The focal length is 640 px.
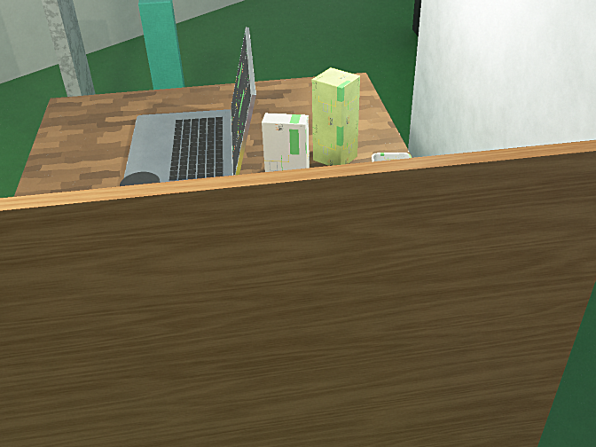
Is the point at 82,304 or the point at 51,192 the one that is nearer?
the point at 82,304

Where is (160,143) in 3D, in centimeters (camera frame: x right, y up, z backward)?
(-31.0, 18.2, -144.5)

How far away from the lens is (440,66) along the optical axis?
157.2cm

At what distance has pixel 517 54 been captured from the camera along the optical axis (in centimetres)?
115.7

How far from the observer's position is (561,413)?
1.883 meters

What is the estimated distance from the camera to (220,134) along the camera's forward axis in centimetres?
146.8

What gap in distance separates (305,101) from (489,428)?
0.974m

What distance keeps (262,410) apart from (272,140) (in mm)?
561

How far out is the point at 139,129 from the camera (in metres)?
1.500

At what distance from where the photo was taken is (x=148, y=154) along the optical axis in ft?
4.614

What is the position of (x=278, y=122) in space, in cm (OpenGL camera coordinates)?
(-3.5, 18.6, -117.4)

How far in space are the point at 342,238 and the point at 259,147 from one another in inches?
32.73

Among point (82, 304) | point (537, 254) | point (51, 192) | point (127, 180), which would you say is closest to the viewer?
point (82, 304)

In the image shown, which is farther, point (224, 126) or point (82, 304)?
point (224, 126)

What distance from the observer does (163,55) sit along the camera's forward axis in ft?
9.290

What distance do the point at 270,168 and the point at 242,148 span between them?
0.224 ft

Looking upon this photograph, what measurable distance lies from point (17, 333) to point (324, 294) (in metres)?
0.319

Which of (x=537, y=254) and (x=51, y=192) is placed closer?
(x=537, y=254)

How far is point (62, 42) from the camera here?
259.6 cm

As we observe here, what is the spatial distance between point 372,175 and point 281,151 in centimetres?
62.3

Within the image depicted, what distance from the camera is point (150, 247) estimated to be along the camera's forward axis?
24.22 inches

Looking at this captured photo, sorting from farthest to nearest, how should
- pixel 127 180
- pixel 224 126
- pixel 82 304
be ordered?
pixel 224 126, pixel 127 180, pixel 82 304

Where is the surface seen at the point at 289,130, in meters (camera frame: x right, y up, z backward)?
(-0.016, 0.172, -1.180)
